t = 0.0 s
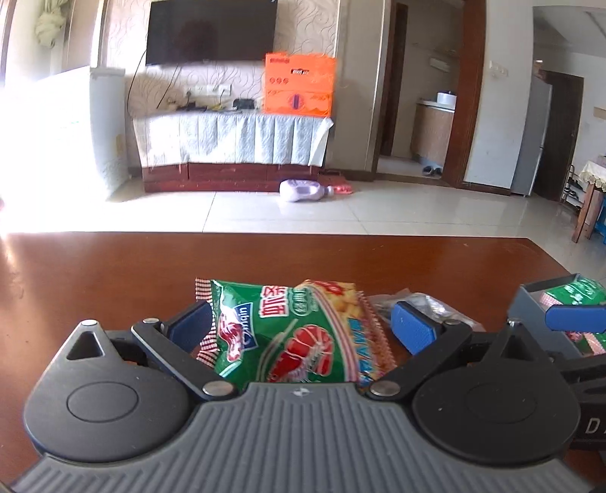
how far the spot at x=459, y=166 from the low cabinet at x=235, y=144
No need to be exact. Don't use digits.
Two hundred six centimetres.
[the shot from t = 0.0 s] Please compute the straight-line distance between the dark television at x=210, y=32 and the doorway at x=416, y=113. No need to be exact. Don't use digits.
Two hundred seventy centimetres.
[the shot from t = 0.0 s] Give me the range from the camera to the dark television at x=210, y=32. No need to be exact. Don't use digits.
One hundred fifty-one centimetres.
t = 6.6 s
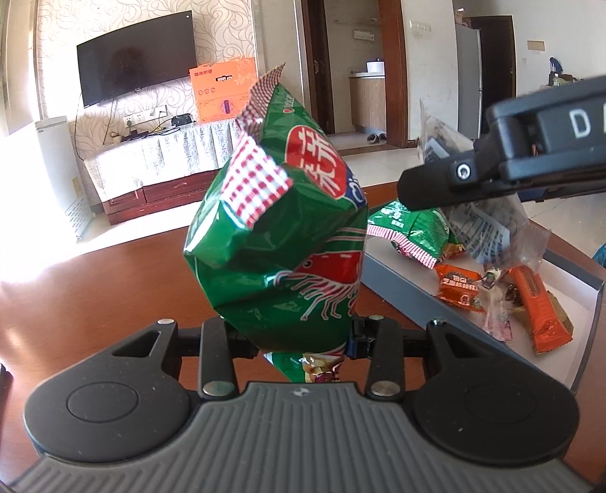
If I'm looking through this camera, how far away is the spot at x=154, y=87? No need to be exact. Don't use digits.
One hundred seventy centimetres.
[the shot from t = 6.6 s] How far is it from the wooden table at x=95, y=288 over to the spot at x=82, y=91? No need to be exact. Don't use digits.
Two hundred eleven centimetres.
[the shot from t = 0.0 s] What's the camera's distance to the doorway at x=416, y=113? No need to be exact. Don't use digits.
Three hundred twenty centimetres.
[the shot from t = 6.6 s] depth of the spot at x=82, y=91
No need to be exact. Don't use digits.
One hundred forty-one centimetres.
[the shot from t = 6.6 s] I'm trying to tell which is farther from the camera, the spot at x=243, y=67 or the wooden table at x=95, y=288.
The spot at x=243, y=67.
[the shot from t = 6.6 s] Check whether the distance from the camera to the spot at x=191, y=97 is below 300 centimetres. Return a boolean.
True
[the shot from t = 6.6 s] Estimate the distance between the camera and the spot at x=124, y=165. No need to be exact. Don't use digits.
One hundred fifty-three centimetres.
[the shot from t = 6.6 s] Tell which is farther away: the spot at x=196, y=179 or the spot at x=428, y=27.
The spot at x=428, y=27.
